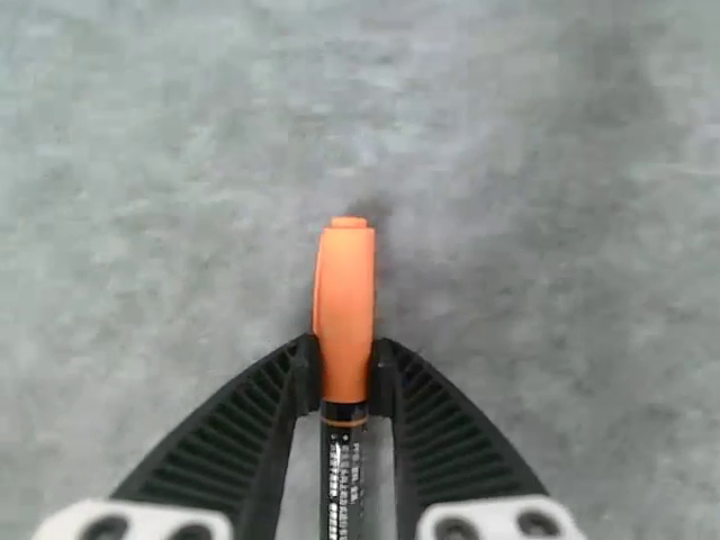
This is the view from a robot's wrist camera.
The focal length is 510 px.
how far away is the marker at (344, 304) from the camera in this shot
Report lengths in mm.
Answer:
Depth: 115 mm.
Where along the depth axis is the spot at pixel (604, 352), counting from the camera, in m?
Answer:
Close to 0.128 m.
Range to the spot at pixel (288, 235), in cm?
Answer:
It's about 12.1 cm away.
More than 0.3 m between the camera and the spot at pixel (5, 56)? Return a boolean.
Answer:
False
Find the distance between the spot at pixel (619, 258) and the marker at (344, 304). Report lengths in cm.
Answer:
Best guess: 7.0 cm.
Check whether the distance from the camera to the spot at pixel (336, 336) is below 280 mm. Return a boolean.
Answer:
True
